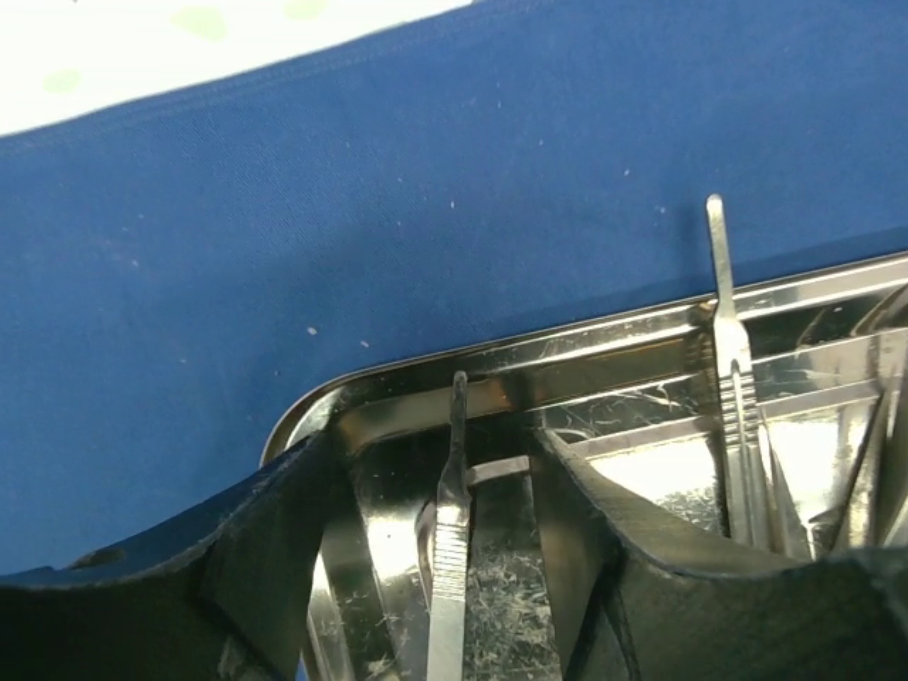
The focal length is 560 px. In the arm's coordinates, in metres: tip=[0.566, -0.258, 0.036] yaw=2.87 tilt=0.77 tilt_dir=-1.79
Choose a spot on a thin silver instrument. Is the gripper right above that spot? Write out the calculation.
Thin silver instrument: at (451, 507)
Spot straight below the gripper: (434, 430)
Error right in the image ≈ 0.005 m
Error up in the image ≈ -0.022 m
Image right, in the arm's axes = (cos(yaw), sin(yaw)) = (cos(2.87), sin(2.87)) = (-0.963, 0.268)
Image up, in the arm's axes = (-sin(yaw), cos(yaw)) = (-0.268, -0.963)
Move = error right · image right + error up · image up = 0.005 · (-0.963, 0.268) + (-0.022) · (-0.268, -0.963) = (0.001, 0.023) m
Target = tip + move = (0.566, -0.258) + (0.001, 0.023) = (0.567, -0.235) m
Distance to move = √(0.001² + 0.023²) = 0.023 m
Lined up (within 0.02 m)? 0.023 ≥ 0.02, so no
